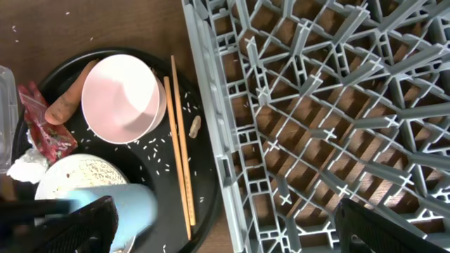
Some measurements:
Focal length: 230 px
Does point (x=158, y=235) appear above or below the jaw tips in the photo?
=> Below
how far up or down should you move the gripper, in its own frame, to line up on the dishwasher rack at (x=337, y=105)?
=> 25mm down
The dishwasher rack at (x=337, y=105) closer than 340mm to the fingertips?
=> Yes
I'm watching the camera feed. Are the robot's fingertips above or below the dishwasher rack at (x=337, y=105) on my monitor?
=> Below
